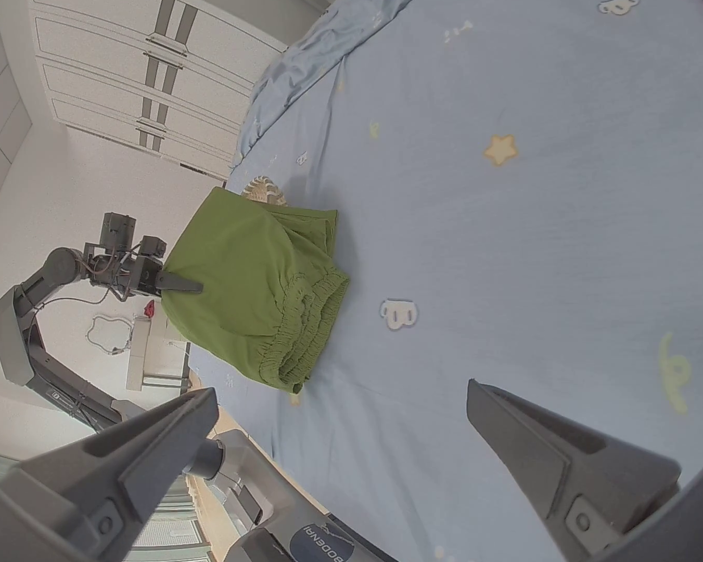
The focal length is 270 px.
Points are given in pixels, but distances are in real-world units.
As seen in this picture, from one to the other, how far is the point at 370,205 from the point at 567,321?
10.64 inches

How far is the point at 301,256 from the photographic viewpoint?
0.360 m

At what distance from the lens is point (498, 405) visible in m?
0.072

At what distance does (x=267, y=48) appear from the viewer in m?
0.985

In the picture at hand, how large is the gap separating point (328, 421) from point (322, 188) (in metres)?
0.376

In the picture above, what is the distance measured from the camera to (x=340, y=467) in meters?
0.297

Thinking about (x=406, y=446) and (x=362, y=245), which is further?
(x=362, y=245)

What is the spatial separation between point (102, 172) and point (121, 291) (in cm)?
341.2

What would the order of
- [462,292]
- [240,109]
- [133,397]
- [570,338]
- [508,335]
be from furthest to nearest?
1. [133,397]
2. [240,109]
3. [462,292]
4. [508,335]
5. [570,338]

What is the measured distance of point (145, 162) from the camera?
8.101 ft

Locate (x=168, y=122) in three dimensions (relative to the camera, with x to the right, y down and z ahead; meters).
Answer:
(-1.301, -1.115, 1.473)

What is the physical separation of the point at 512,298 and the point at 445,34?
399mm

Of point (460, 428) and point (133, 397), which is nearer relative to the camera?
point (460, 428)

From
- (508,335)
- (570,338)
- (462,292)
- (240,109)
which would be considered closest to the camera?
(570,338)

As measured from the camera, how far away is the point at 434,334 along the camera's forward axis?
25.3cm

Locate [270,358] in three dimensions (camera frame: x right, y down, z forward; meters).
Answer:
(-0.106, 0.104, 0.342)

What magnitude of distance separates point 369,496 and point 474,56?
1.772 ft

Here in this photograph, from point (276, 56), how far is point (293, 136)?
834 millimetres

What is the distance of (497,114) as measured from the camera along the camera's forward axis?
233 mm

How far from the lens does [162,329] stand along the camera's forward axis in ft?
9.151

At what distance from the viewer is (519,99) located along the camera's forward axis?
0.216m

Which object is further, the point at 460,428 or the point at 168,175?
the point at 168,175

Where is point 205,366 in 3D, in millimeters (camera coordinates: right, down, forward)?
(-485, 296, 818)
